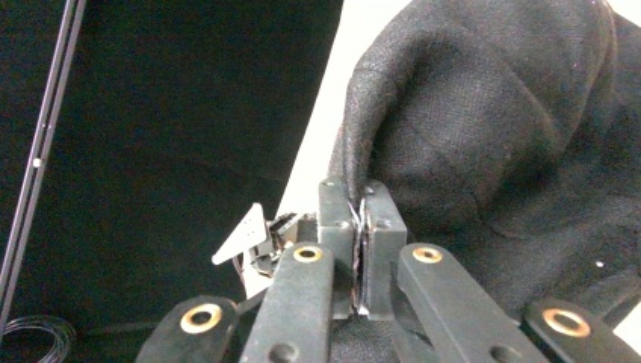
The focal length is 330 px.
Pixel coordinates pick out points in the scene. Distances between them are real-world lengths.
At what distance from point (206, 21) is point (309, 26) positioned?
40.1 cm

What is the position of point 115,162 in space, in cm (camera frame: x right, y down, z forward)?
(-68.6, -6.2, 109.7)

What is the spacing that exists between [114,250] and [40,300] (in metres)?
0.270

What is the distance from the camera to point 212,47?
1.131 metres

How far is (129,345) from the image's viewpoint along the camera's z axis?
1348 millimetres

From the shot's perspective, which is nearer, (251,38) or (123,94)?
(123,94)

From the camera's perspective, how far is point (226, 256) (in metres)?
0.413

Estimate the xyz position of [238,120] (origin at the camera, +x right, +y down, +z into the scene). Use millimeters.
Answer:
(-318, -237, 1278)

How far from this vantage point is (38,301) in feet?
3.693

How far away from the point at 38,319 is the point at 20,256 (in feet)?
1.004

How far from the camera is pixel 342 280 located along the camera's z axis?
8.6cm

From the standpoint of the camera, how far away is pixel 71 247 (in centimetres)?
112.0

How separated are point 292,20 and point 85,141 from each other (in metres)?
0.829

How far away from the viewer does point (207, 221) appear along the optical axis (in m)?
1.370

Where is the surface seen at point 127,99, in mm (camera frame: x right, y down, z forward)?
(-616, -263, 1047)

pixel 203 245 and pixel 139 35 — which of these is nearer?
pixel 139 35

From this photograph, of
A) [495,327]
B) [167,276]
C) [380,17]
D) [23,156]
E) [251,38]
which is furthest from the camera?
[167,276]

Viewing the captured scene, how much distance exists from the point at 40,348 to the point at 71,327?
0.112 m

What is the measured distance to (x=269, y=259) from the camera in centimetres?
44.7

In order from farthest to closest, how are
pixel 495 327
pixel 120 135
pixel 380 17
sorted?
pixel 120 135 > pixel 380 17 > pixel 495 327

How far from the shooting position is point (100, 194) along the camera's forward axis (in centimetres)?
110.6

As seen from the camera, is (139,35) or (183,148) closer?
(139,35)

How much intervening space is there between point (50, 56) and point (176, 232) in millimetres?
706
